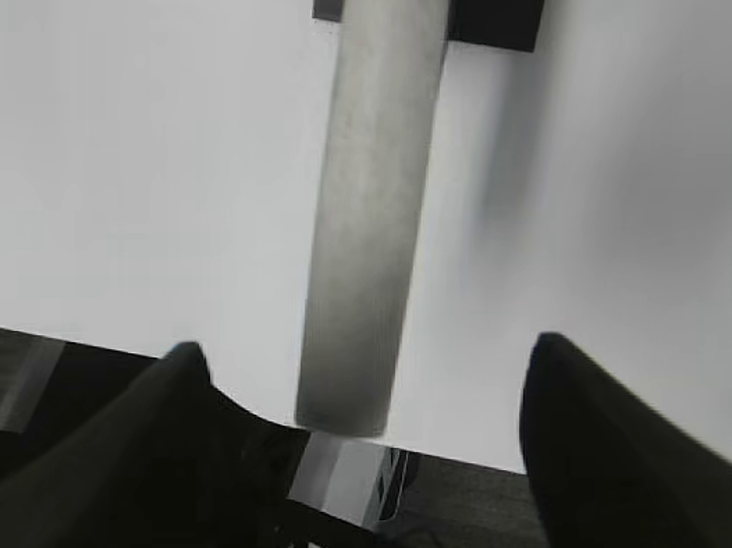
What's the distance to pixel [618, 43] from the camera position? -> 0.230 metres
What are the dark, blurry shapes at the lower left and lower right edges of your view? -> They look like the fingers of your own gripper.
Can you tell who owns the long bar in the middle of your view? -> No, I can't tell who owns it from a photo.
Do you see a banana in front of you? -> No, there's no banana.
